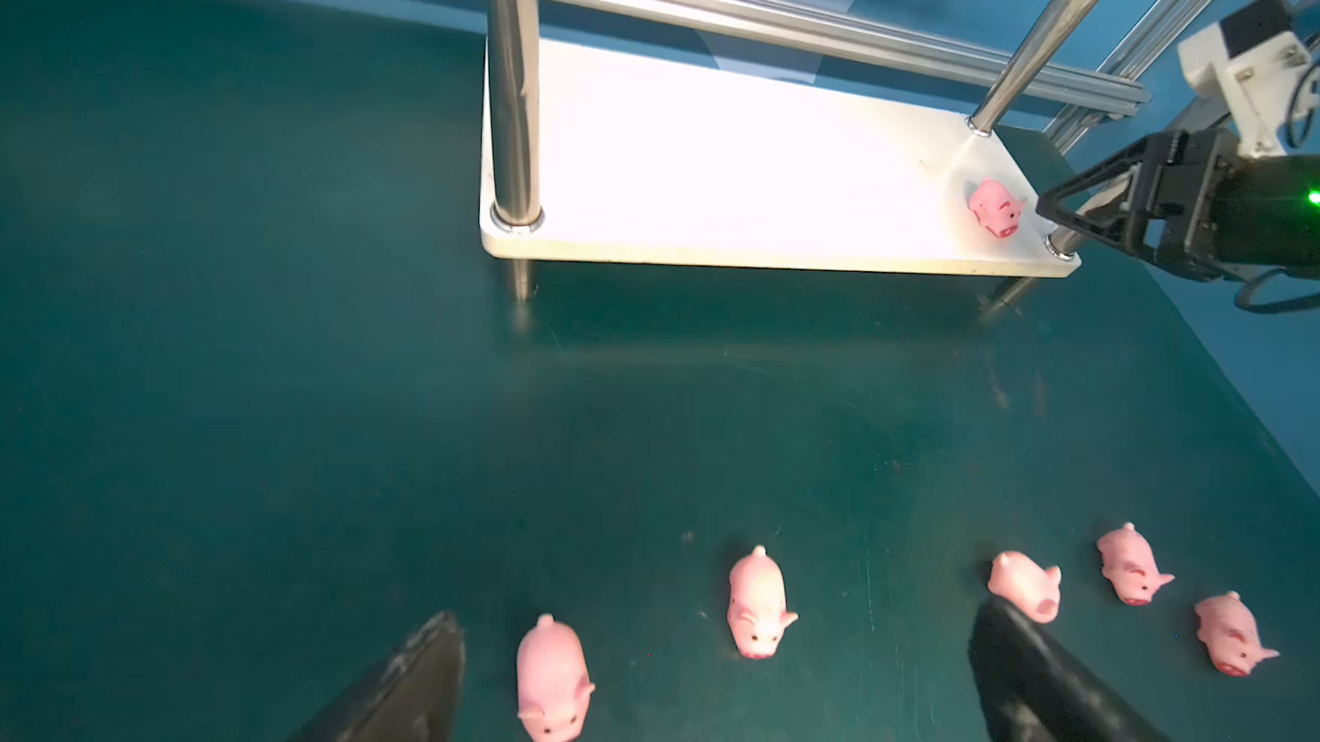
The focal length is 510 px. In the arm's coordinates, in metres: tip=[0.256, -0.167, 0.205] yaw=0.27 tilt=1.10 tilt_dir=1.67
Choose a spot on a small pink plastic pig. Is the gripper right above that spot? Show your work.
Small pink plastic pig: at (554, 690)
Where the gripper would land: (590, 684)
Error right in the image ≈ -0.016 m
Error up in the image ≈ -0.002 m
Image right, in the arm's axes = (cos(yaw), sin(yaw)) = (cos(0.27), sin(0.27)) = (0.964, 0.267)
Image up, in the arm's axes = (-sin(yaw), cos(yaw)) = (-0.267, 0.964)
Move = error right · image right + error up · image up = -0.016 · (0.964, 0.267) + (-0.002) · (-0.267, 0.964) = (-0.015, -0.006) m
Goal = tip + move = (0.256, -0.167) + (-0.015, -0.006) = (0.241, -0.173) m
Length of the move = √((-0.015)² + (-0.006)²) = 0.016 m
Lined up (within 0.02 m)? 0.016 < 0.02, so yes
